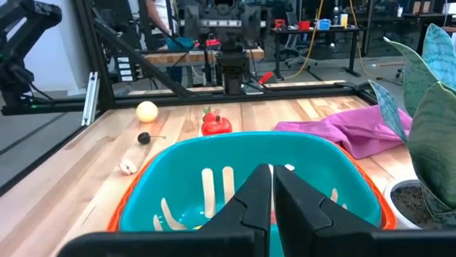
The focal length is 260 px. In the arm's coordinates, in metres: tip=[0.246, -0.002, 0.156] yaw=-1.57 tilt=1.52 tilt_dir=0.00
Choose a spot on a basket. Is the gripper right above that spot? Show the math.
Basket: pixel (209, 163)
Going straight down, the gripper lands: below the picture
Offset right in the picture: about -0.068 m
Offset up in the picture: about 0.189 m
Picture right, in the arm's axes = (cos(yaw), sin(yaw)) = (cos(-1.57), sin(-1.57)) = (0.001, -1.000)
Picture up, in the arm's axes = (-sin(yaw), cos(yaw)) = (1.000, 0.001)
Move = offset right * picture right + offset up * picture up = -0.068 * (0.001, -1.000) + 0.189 * (1.000, 0.001) = (0.189, 0.068) m
Goal = tip + move = (0.246, -0.002) + (0.189, 0.068) = (0.435, 0.066) m
Distance to move = sqrt(0.189^2 + 0.068^2) = 0.201 m
Lined up (within 0.02 m)? 0.201 >= 0.02, so no
